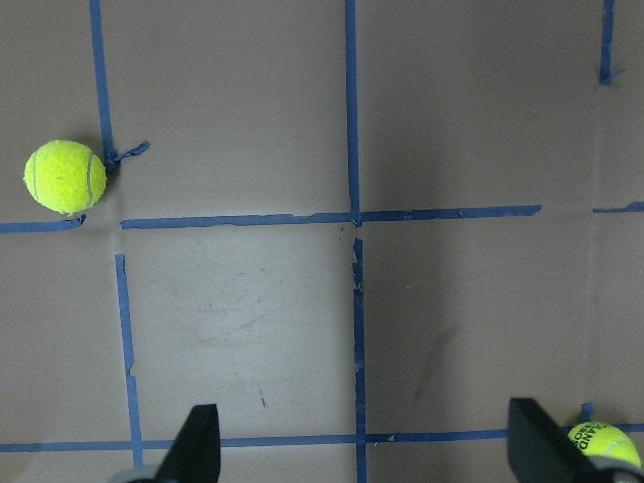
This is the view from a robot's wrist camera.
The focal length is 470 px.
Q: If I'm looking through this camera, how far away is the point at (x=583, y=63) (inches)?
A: 17.7
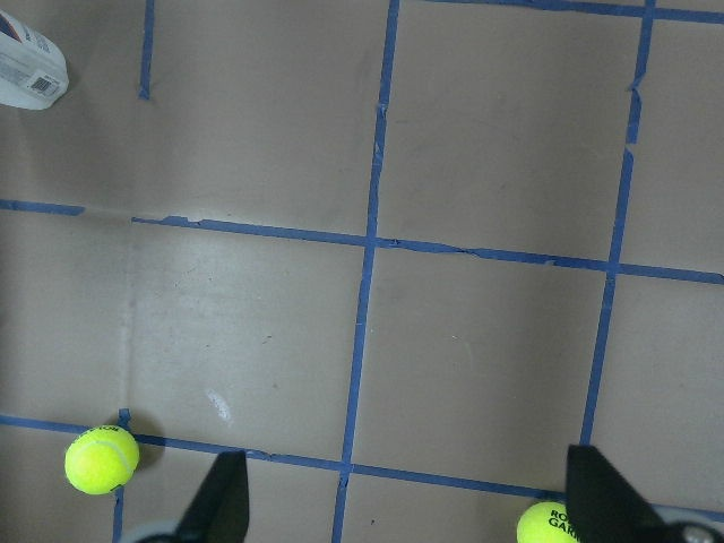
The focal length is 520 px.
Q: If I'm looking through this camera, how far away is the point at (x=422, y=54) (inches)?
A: 19.8
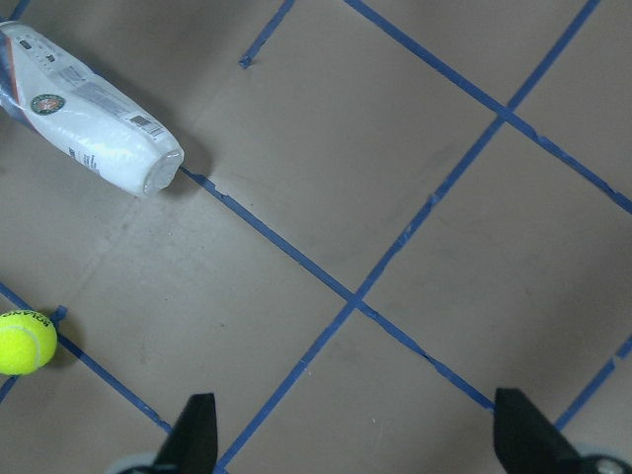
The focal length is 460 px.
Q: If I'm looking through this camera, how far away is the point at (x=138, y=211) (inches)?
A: 19.4
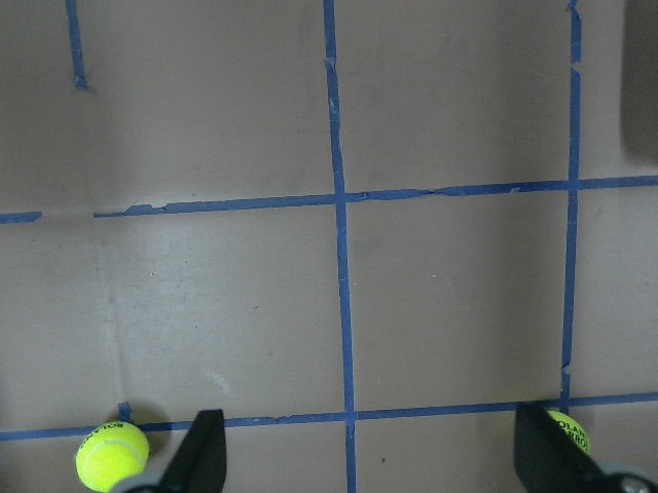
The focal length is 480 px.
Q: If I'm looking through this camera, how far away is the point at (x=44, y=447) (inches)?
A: 20.5
